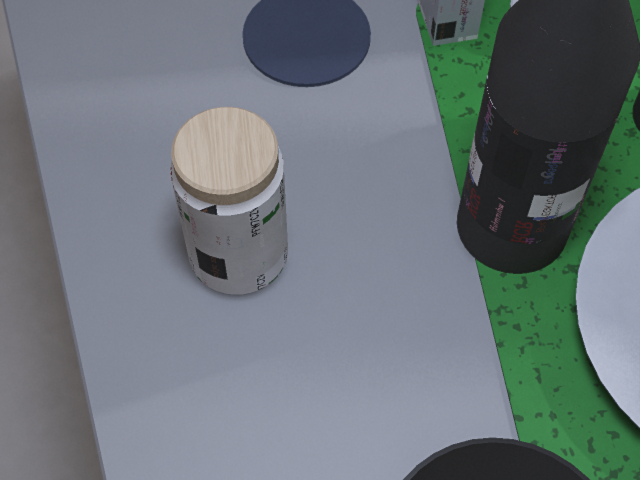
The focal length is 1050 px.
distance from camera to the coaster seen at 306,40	0.797 m
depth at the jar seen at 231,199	0.591 m
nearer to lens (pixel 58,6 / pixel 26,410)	pixel 58,6
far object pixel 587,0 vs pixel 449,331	pixel 449,331
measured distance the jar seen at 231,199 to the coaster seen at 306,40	0.245 m
